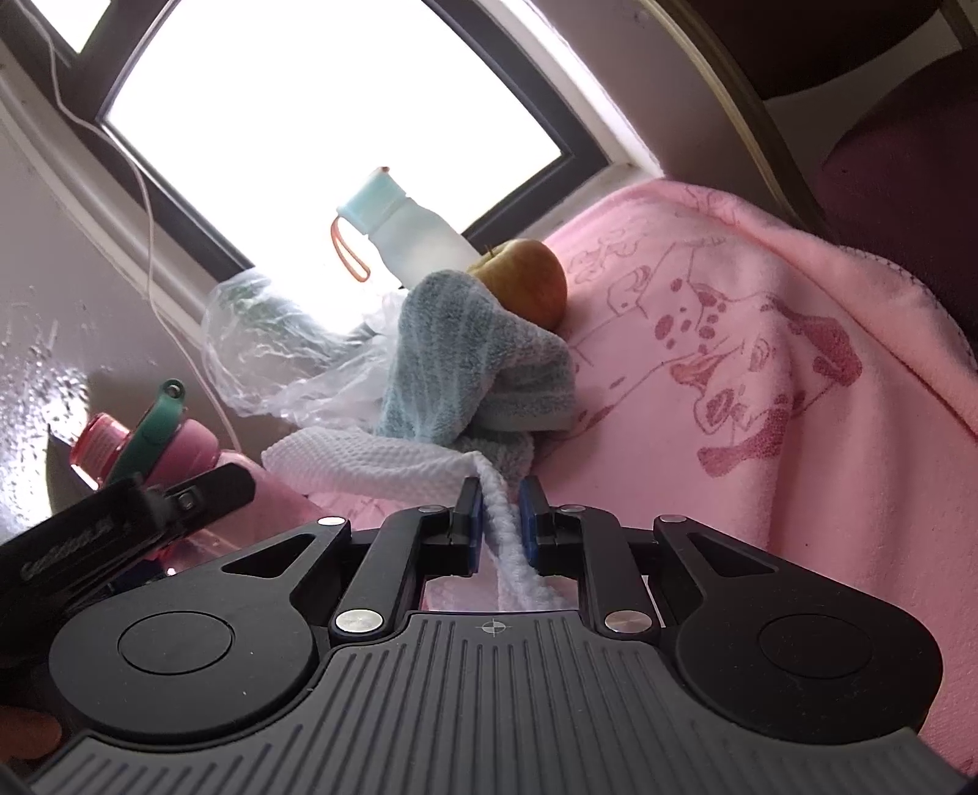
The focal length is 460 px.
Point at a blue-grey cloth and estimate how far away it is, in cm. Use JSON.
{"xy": [477, 377], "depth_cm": 19.4}
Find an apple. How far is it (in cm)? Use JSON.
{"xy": [521, 271], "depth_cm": 27.9}
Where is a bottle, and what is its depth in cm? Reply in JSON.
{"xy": [415, 241], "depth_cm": 30.6}
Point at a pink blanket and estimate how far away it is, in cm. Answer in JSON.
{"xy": [775, 388], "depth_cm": 14.6}
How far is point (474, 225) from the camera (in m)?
0.505
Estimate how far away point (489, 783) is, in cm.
3.1
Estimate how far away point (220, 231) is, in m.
0.501
